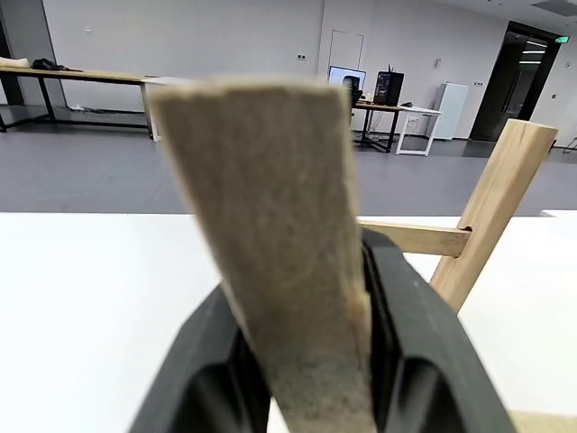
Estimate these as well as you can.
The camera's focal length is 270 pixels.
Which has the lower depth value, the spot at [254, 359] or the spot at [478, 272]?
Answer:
Of the spot at [254, 359] and the spot at [478, 272], the one in front from the camera's view is the spot at [254, 359].
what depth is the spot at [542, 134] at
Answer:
From the viewpoint of this photo, the spot at [542, 134] is 6.6 inches away.
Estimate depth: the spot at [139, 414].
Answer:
Measured from the camera, the spot at [139, 414] is 2.0 inches away.
